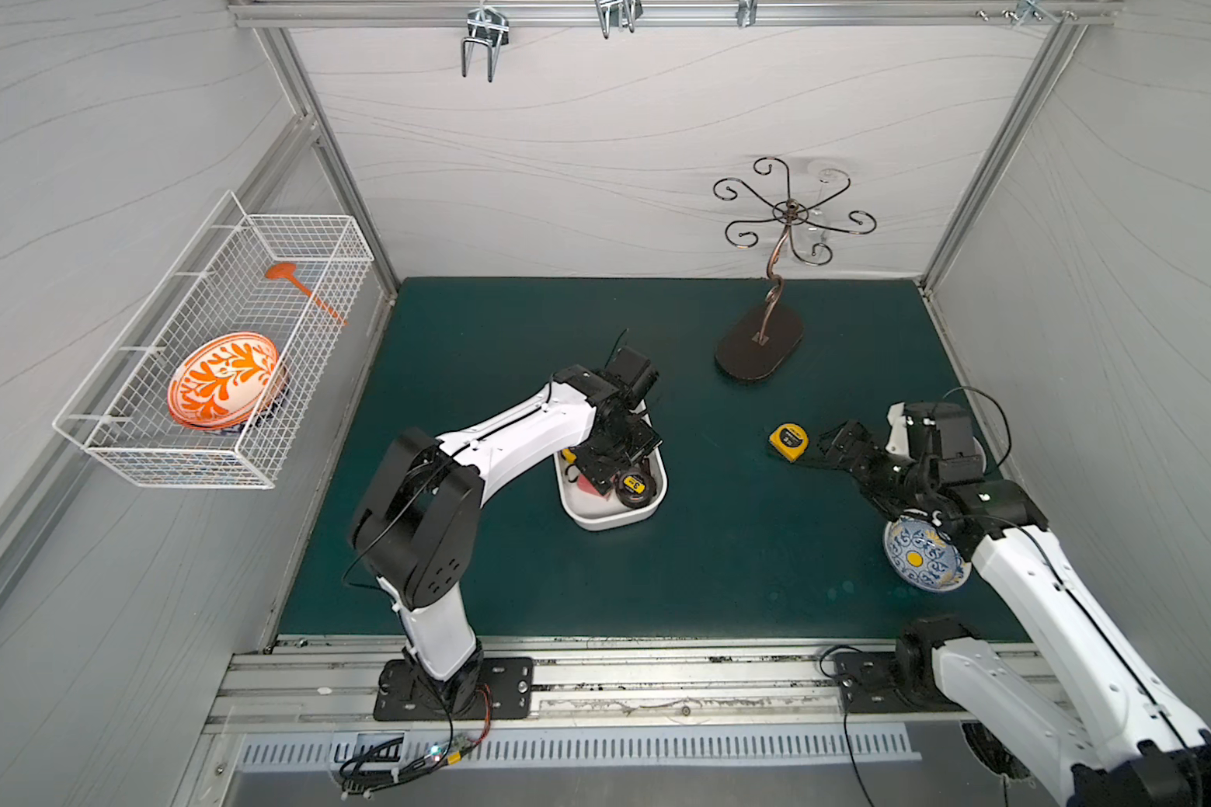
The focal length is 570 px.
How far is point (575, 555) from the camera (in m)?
0.861
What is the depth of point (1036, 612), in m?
0.490
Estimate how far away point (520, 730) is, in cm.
72.2
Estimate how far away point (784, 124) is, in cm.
98.9
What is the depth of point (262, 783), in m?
0.690
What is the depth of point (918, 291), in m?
1.240
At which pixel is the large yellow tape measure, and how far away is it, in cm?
(788, 439), 96.9 cm
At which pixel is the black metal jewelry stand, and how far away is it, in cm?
(760, 346), 111.0 cm
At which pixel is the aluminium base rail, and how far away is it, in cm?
(265, 686), 76.1 cm
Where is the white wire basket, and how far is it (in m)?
(207, 382), 0.640 m
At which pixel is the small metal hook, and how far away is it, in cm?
(747, 7), 79.4 cm
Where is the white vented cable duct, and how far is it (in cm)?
(536, 746), 70.8 cm
